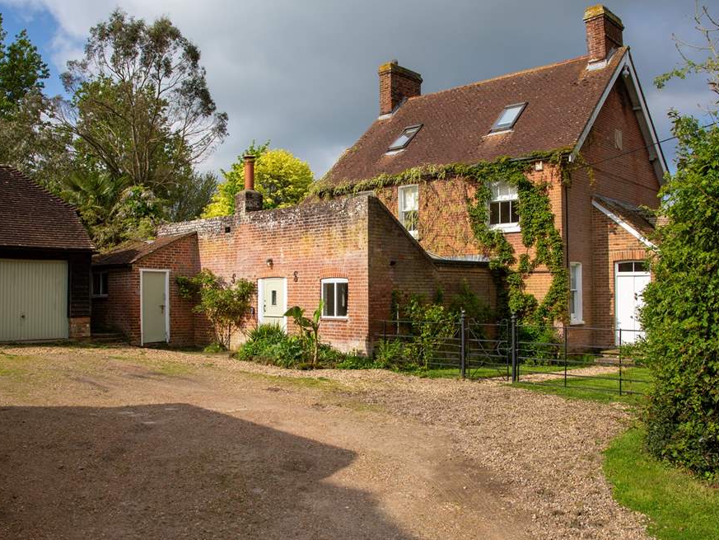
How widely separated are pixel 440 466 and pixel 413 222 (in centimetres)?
1349

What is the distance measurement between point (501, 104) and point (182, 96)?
2262 cm

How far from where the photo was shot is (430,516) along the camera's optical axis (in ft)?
18.1

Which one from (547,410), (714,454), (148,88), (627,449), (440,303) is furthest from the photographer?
(148,88)

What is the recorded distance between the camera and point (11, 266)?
17.7 meters

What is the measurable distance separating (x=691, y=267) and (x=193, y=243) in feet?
51.2

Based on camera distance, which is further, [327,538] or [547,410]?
[547,410]

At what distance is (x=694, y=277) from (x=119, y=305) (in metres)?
16.4

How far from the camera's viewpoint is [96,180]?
2580 centimetres

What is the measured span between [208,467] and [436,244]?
13629 millimetres

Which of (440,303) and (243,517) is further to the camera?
(440,303)

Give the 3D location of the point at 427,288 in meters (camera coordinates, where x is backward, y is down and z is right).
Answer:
(-15.53, 0.47, 1.67)

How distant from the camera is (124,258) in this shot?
18.9 m

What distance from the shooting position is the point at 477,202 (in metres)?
18.3

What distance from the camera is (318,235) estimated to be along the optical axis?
15727mm

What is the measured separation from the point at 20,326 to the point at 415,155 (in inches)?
500

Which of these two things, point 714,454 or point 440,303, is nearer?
point 714,454

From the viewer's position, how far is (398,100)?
24.8 meters

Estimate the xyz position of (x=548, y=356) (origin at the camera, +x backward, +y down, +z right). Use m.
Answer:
(-16.11, 2.23, 4.86)

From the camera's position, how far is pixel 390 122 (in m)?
23.8

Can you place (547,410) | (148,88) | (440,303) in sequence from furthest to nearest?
(148,88)
(440,303)
(547,410)

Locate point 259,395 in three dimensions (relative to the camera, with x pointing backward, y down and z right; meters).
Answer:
(-10.75, 2.12, -1.70)

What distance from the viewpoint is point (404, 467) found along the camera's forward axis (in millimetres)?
6812
